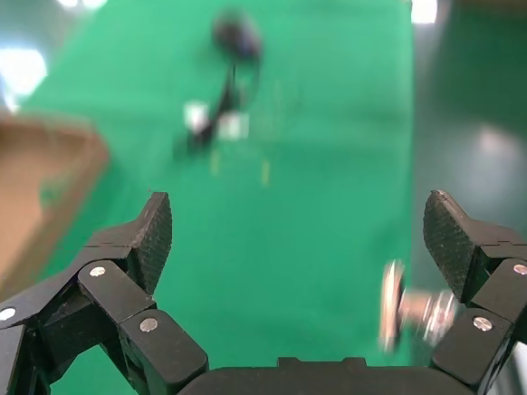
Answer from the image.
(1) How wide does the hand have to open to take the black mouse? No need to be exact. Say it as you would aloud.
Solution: seven centimetres
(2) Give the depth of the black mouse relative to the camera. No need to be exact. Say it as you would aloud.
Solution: sixty-two centimetres
